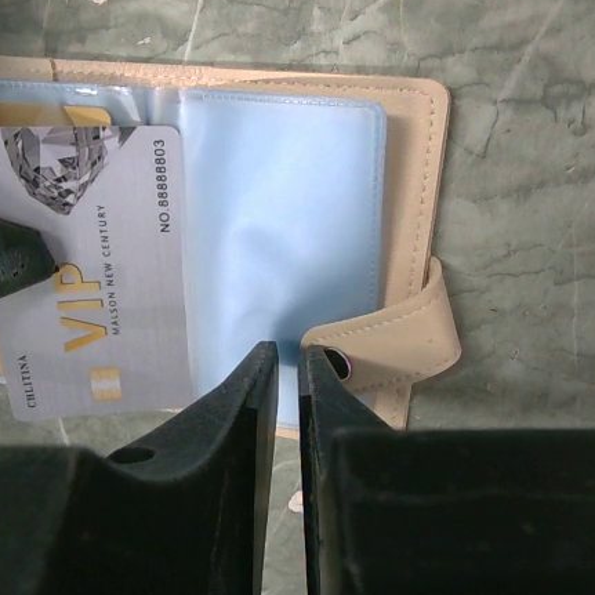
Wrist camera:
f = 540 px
### Along the approach direction, how far is the white credit card at [91, 338] past the fingertips? Use a full sentence.
The fingertips would draw even with the white credit card at [91, 338] after a forward move of 0.7 cm.

### left shift needed to align gripper with the white credit card at [91, 338]? Return a boolean.
True

